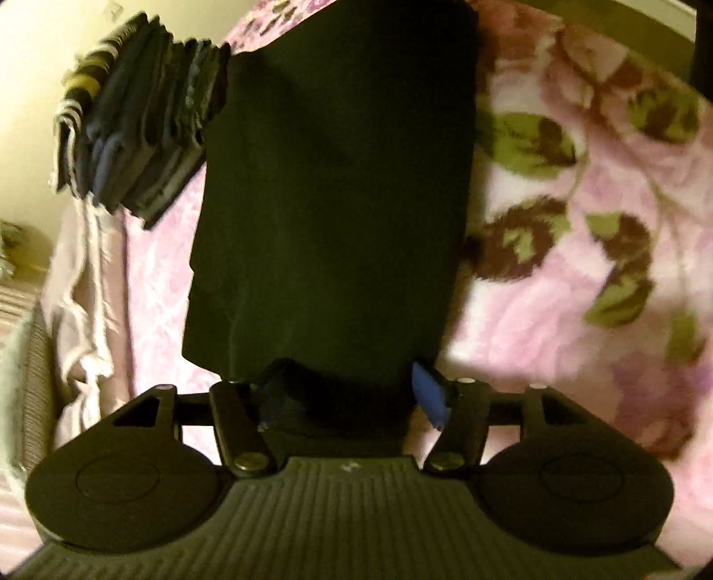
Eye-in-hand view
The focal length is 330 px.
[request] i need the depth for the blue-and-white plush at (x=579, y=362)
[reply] There isn't a blue-and-white plush in this view.
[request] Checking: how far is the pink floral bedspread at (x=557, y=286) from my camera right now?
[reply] That's 0.148 meters.
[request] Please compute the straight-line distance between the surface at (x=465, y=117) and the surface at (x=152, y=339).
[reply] That's roughly 0.523 meters.
